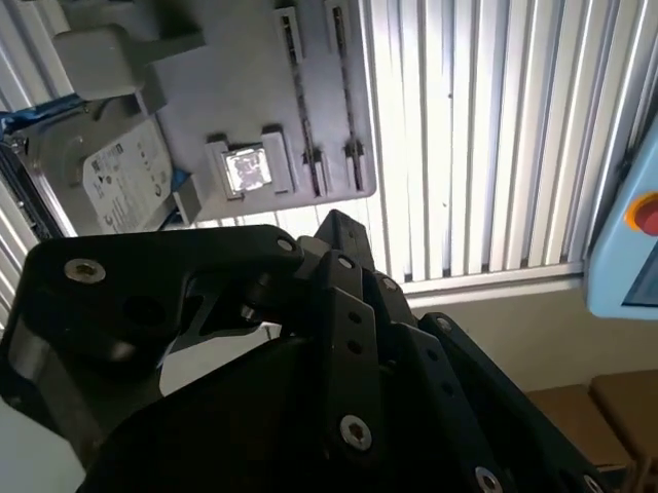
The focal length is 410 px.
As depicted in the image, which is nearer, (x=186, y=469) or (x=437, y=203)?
(x=186, y=469)

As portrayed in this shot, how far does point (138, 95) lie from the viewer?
28.2 centimetres

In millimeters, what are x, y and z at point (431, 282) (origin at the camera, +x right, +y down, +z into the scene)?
(107, 39, 423)

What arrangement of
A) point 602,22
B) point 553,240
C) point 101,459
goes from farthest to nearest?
point 553,240, point 602,22, point 101,459

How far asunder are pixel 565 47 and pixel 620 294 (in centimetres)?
24.0

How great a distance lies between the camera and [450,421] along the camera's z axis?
7.2 centimetres

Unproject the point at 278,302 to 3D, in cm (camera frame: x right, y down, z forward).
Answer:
(-1.3, 1.5, 10.9)

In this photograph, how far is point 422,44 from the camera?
1.007ft

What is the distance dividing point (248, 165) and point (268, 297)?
25.2cm

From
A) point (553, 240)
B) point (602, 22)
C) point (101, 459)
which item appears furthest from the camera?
point (553, 240)

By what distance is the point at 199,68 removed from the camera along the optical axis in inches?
12.09

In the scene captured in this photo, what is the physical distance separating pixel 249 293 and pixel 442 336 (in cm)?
5.3

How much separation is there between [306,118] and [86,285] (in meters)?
0.280

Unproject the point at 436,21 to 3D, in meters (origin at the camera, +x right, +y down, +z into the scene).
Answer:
(0.080, -0.167, 0.299)

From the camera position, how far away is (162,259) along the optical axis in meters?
0.084

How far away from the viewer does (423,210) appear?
0.381 meters

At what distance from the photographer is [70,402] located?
0.064 meters

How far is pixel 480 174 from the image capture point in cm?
36.3

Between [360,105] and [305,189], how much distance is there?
8.4cm

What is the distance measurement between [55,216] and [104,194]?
4.0 cm

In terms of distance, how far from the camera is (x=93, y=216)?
0.775 ft

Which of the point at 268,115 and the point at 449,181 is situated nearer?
the point at 268,115
